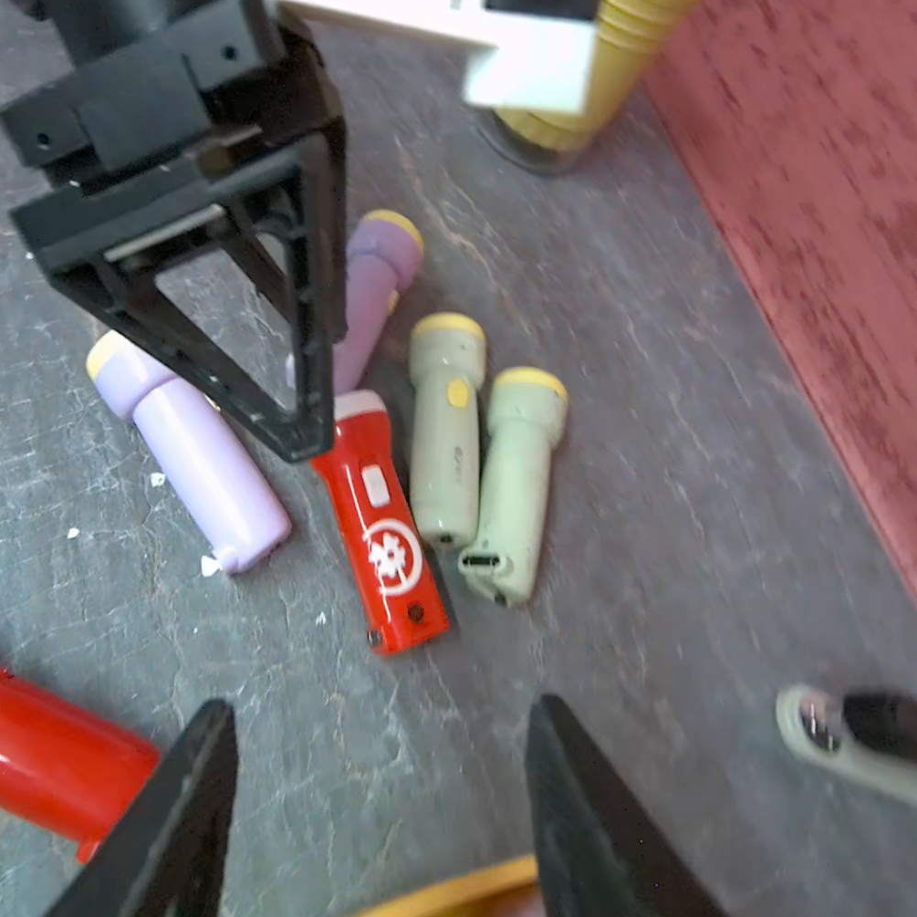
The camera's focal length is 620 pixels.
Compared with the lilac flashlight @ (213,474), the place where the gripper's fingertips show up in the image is lower.
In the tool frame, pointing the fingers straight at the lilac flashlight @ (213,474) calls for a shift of 2.9 inches to the left and 2.8 inches down.
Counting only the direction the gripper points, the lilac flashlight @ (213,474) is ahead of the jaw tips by 6.9 inches.
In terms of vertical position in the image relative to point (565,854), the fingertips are further up.
